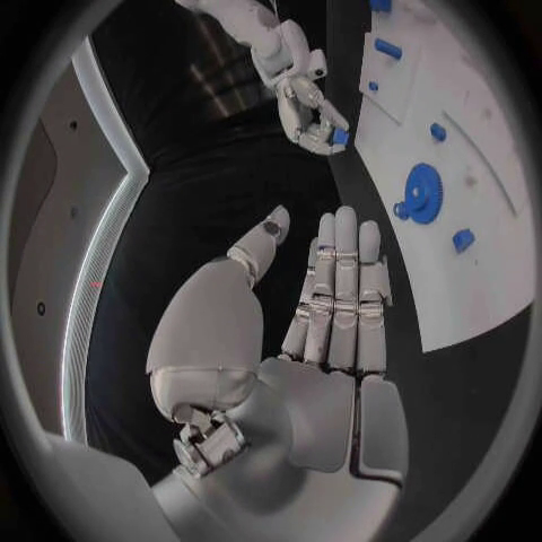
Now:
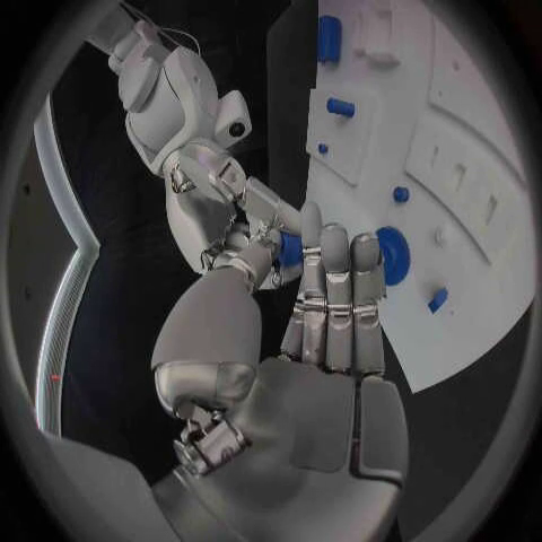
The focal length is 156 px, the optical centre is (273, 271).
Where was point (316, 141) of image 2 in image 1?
[368, 80]
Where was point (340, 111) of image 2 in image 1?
[389, 53]
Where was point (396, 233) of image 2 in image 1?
[432, 170]
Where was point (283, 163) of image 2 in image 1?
[339, 102]
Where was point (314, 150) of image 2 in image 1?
[366, 88]
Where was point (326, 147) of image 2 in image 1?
[377, 85]
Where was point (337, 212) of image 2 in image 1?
[382, 150]
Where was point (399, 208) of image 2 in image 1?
[436, 146]
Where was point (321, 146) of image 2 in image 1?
[372, 84]
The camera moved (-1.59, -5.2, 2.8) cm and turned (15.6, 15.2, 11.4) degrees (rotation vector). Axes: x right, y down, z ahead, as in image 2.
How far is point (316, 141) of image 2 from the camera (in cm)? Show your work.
Same point in image 1: (368, 80)
Lens distortion: too large to triangulate
Depth ≈ 23.6 cm
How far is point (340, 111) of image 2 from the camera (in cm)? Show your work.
Same point in image 1: (389, 53)
Lens distortion: too large to triangulate
Depth ≈ 13.9 cm
